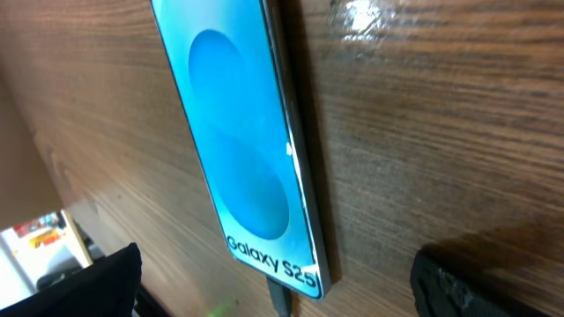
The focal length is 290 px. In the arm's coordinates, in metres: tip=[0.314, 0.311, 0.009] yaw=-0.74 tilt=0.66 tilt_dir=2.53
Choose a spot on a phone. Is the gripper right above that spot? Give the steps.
Phone: at (220, 33)
Spot straight below the gripper: (315, 224)
Offset right in the picture ≈ -0.043 m
Offset up in the picture ≈ 0.065 m
Picture right, in the arm's axes = (cos(yaw), sin(yaw)) = (cos(-0.74), sin(-0.74)) = (0.738, -0.674)
Picture up, in the arm's axes = (-sin(yaw), cos(yaw)) = (0.674, 0.738)
Move = offset right · picture right + offset up · picture up = -0.043 · (0.738, -0.674) + 0.065 · (0.674, 0.738) = (0.012, 0.077) m
Goal = tip + move = (0.314, 0.311) + (0.012, 0.077) = (0.326, 0.388) m
Length of the move = √(0.012² + 0.077²) = 0.078 m
Lined up (within 0.02 m)? 0.078 ≥ 0.02, so no
